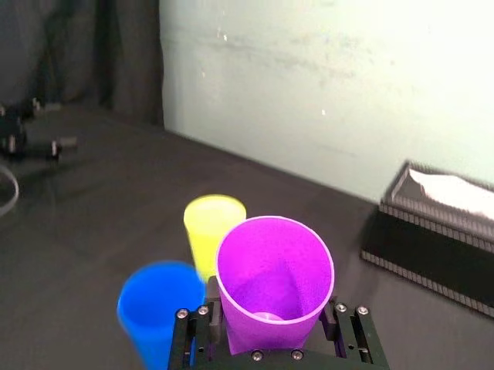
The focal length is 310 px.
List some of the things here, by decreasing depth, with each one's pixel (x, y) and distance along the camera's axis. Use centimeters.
1. yellow cup: [207, 219], 32.1 cm
2. black tissue box: [446, 250], 31.3 cm
3. blue cup: [149, 301], 25.7 cm

